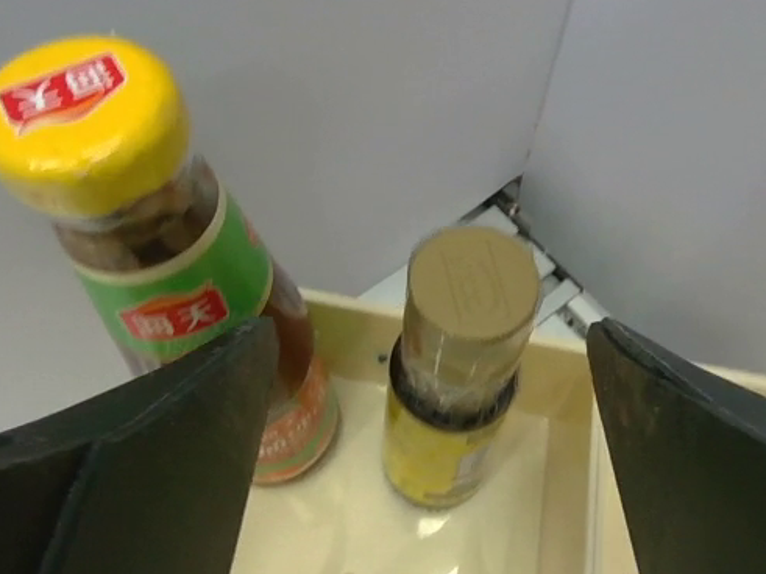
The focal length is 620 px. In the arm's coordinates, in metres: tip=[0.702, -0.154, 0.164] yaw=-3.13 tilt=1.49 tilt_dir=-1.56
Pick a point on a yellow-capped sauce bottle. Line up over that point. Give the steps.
Yellow-capped sauce bottle: pixel (81, 127)
Where the gripper would land: (429, 334)
Gap right in the image ≈ -0.054 m
Gap up in the image ≈ -0.001 m
Image right, in the arm's axes = (cos(yaw), sin(yaw)) = (cos(-3.13), sin(-3.13)) = (-1.000, -0.012)
Image up, in the arm's axes = (-sin(yaw), cos(yaw)) = (0.012, -1.000)
Move = gap right * image right + gap up * image up = -0.054 * (-1.000, -0.012) + (-0.001) * (0.012, -1.000) = (0.054, 0.002) m
Target = tip + move = (0.702, -0.154) + (0.054, 0.002) = (0.756, -0.152) m
Length of the move = sqrt(0.054^2 + 0.002^2) = 0.054 m
Lined up before the move (within 0.02 m)? 0.054 >= 0.02, so no
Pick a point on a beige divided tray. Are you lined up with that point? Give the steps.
Beige divided tray: pixel (334, 548)
Where the gripper would land: (429, 334)
Gap right in the image ≈ -0.035 m
Gap up in the image ≈ -0.027 m
Image right, in the arm's axes = (cos(yaw), sin(yaw)) = (cos(-3.13), sin(-3.13)) = (-1.000, -0.012)
Image up, in the arm's axes = (-sin(yaw), cos(yaw)) = (0.012, -1.000)
Move = gap right * image right + gap up * image up = -0.035 * (-1.000, -0.012) + (-0.027) * (0.012, -1.000) = (0.035, 0.027) m
Target = tip + move = (0.702, -0.154) + (0.035, 0.027) = (0.737, -0.127) m
Length of the move = sqrt(0.035^2 + 0.027^2) = 0.044 m
Lined up (within 0.02 m)? 0.044 >= 0.02, so no
